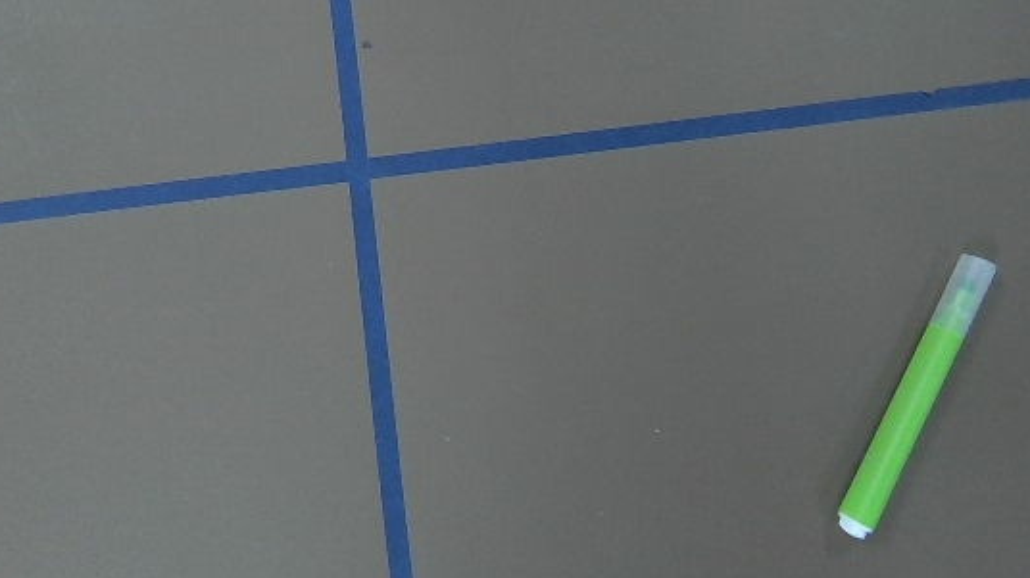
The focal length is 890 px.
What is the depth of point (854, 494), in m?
0.391
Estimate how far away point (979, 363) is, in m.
0.405
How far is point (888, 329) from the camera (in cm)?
40.8
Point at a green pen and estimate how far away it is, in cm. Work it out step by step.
Location: (917, 396)
Opposite edges: (849, 535), (981, 257)
Apparent span = sqrt((981 - 849)^2 + (535 - 257)^2) = 308 px
Physical span: about 13.7 cm
Depth = focal length * physical span / apparent span = 890 * 13.7 / 308 = 39.6 cm
